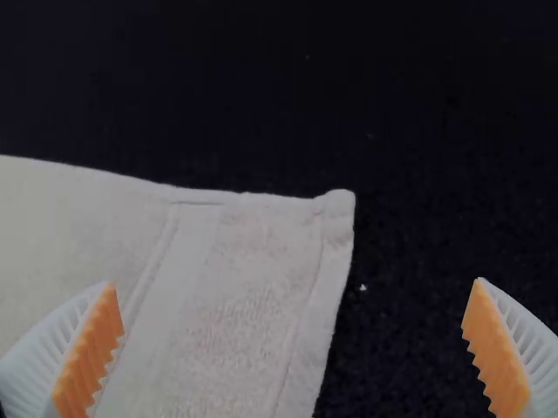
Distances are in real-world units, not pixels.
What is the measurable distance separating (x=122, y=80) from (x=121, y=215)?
0.12 m

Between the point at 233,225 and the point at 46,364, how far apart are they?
0.13 metres

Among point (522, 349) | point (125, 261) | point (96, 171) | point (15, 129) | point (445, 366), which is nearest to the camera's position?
point (522, 349)

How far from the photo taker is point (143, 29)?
0.34m

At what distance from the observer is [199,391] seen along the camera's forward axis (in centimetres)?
17.0

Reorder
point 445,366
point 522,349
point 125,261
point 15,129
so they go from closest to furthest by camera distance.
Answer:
point 522,349 → point 445,366 → point 125,261 → point 15,129

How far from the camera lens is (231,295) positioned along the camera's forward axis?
0.633 ft

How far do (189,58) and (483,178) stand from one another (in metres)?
0.20

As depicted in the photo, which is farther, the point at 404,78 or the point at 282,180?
the point at 404,78

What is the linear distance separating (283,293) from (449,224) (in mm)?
80

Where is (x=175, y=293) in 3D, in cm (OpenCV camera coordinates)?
(-4.6, 3.2, 19.6)

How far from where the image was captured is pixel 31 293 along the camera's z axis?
20.3 centimetres

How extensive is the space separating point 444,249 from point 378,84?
11.4cm

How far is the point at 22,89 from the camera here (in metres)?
0.32

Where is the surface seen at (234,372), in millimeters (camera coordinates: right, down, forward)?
(-19, 58, 173)

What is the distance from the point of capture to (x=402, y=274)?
193 millimetres

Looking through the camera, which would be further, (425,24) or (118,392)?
(425,24)

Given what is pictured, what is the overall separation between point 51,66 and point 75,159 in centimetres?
13.5

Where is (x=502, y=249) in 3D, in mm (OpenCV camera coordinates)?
(96, 14, 193)

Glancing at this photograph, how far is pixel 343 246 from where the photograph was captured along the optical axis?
0.20 metres

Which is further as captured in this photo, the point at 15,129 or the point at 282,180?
the point at 15,129

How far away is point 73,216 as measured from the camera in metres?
0.23

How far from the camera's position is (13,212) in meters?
0.24
